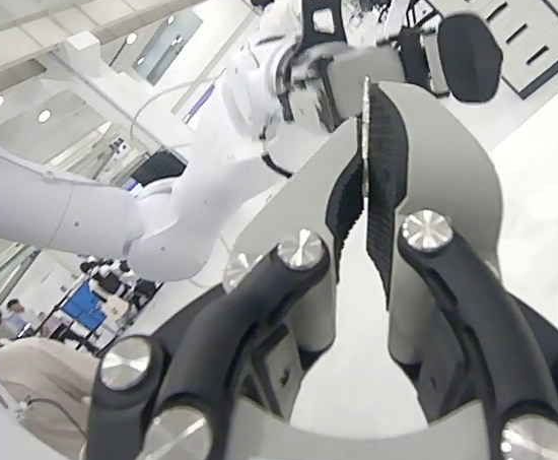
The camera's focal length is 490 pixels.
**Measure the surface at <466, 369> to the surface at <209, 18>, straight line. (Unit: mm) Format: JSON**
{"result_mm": 5932}

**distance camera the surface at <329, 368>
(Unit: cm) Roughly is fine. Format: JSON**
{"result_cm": 63}

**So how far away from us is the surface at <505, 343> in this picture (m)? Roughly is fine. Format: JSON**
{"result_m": 0.07}

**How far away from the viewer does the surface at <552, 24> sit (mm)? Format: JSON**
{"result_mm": 1806}

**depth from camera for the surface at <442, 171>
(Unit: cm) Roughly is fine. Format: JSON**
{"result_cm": 10}

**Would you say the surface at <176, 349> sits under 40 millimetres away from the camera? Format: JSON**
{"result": false}

